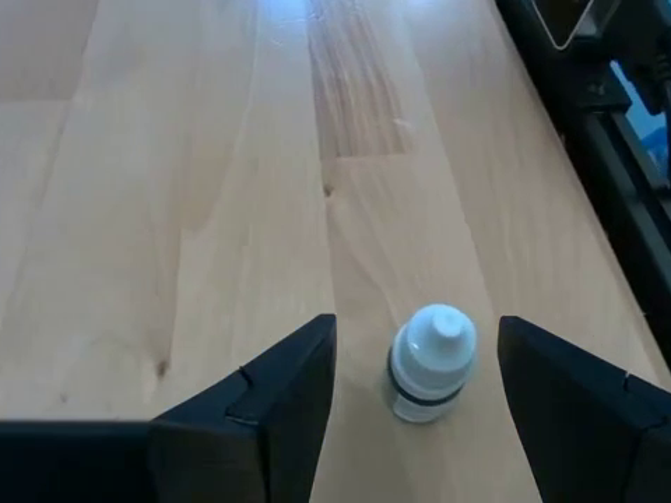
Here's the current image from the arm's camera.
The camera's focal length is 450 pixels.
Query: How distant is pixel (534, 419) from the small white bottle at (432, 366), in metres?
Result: 0.022 m
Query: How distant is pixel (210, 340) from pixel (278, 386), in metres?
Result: 0.070 m
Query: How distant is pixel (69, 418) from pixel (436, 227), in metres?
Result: 0.121 m
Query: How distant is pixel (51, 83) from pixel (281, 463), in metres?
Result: 0.194 m
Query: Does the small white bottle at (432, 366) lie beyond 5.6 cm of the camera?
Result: yes
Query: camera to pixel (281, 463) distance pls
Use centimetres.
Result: 6.7 cm
